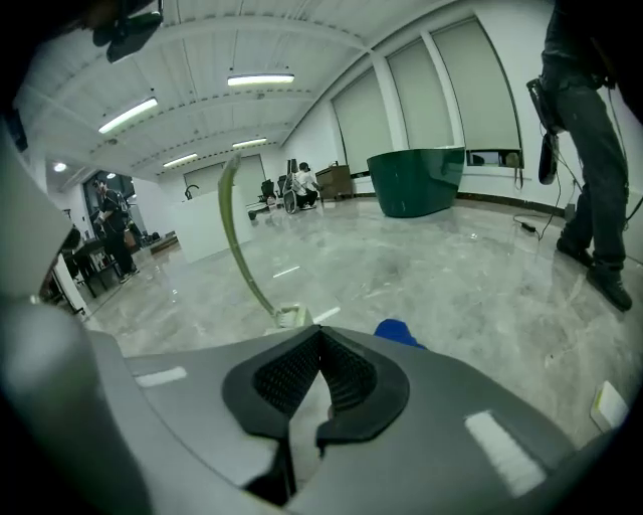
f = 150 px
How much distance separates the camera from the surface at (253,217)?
~354.3 cm
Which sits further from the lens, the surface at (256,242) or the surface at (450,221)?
the surface at (256,242)
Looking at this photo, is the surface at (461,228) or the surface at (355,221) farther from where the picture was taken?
the surface at (355,221)
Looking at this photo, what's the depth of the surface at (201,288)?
~71.6 cm
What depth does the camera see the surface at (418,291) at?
~40.8 cm
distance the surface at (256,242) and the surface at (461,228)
~155.1 cm
